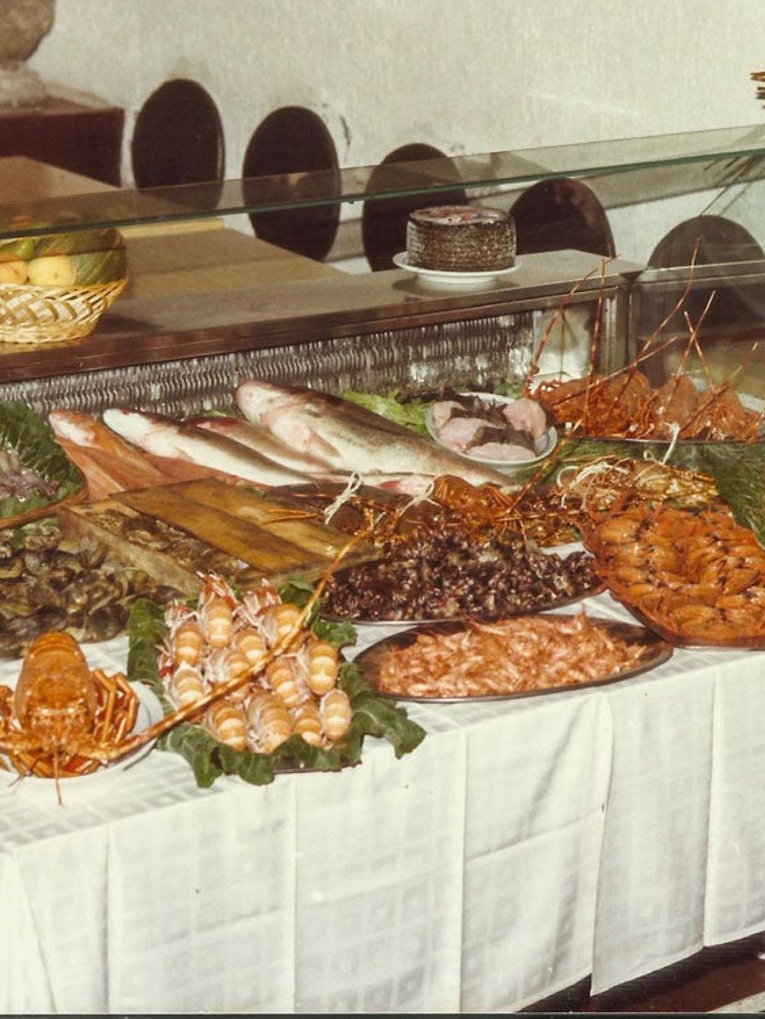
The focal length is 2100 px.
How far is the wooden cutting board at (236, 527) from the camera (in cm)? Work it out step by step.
Edges: (111, 499), (364, 550)
Physical span ~ 33.5 cm
Span in pixels = sqrt((364 - 111)**2 + (550 - 499)**2) = 258 px
Distance from the camera = focal length * physical span / span in pixels = 2100 * 33.5 / 258 = 272.7 cm
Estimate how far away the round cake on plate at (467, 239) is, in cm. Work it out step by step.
Edges: (406, 239), (516, 239)
Physical span ~ 16.4 cm
Span in pixels = 516 - 406 = 110 px
Distance from the camera = focal length * physical span / span in pixels = 2100 * 16.4 / 110 = 313.1 cm
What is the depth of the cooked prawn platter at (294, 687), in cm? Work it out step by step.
Edges: (164, 736), (425, 736)
Physical span ~ 29.3 cm
Span in pixels = 425 - 164 = 261 px
Distance from the camera = focal length * physical span / span in pixels = 2100 * 29.3 / 261 = 235.7 cm
